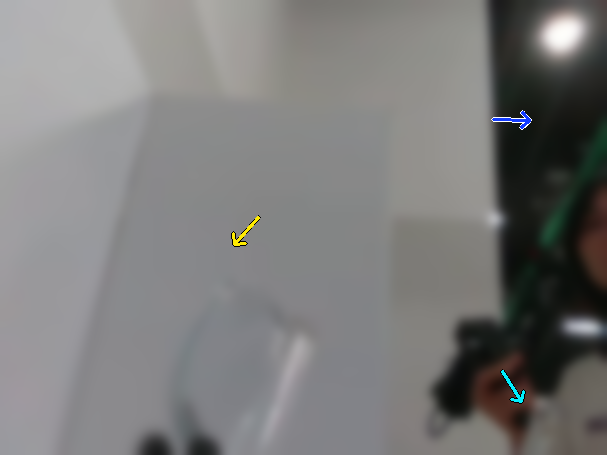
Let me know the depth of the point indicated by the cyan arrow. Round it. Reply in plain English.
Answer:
0.91 metres or so.
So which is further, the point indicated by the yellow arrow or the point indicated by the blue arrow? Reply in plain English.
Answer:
Farther: the point indicated by the blue arrow
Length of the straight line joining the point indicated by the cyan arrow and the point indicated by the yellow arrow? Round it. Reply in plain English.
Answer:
I get 0.44 metres.
